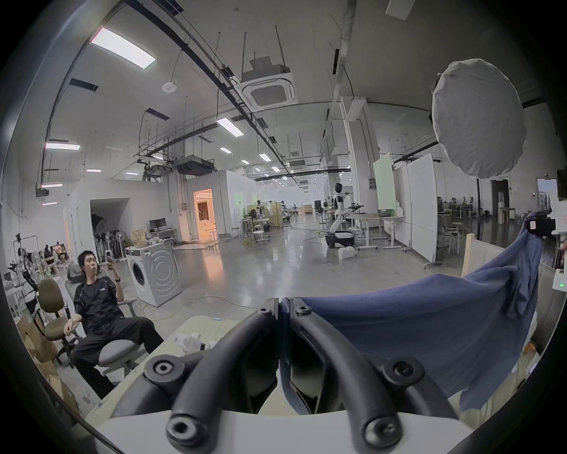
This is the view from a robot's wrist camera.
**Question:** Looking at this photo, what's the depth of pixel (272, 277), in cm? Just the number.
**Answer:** 272.4

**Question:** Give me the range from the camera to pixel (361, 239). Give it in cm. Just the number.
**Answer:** 405.6

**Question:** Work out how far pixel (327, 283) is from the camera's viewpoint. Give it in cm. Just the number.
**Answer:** 227.4

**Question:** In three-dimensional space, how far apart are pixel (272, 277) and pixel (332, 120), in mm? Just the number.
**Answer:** 6031

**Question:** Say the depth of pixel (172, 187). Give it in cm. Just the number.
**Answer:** 598.6

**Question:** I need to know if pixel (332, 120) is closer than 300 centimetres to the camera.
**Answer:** no

